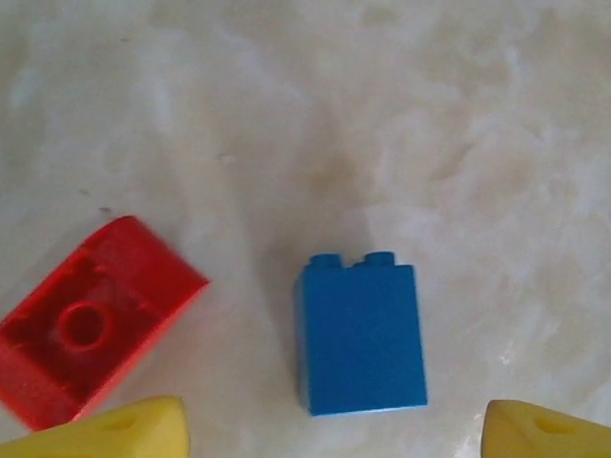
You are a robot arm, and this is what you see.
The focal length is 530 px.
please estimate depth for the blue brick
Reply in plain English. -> Approximately 14.6 centimetres.
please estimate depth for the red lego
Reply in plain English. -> Approximately 14.4 centimetres.
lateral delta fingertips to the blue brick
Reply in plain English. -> I'd say 0.6 centimetres to the right.
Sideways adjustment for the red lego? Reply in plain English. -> Looks like 6.6 centimetres to the left.
